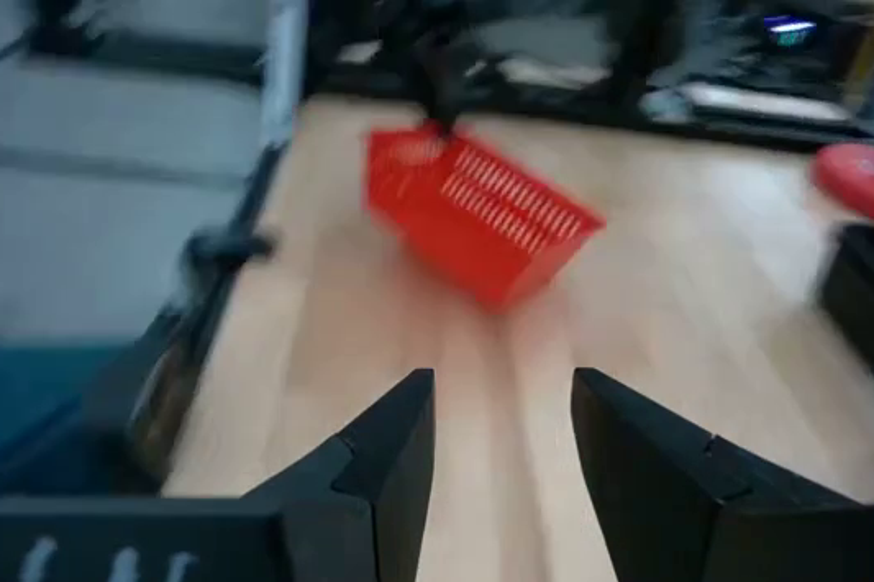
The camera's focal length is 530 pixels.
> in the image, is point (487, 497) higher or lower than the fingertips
Point (487, 497) is lower in the image.
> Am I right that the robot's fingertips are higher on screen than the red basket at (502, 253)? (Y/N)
N.
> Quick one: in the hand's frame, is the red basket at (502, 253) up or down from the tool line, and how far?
It's 38 mm down in the gripper's frame.
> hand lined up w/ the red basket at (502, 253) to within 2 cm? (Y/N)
N.
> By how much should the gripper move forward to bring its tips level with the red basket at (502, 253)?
233 mm or so.
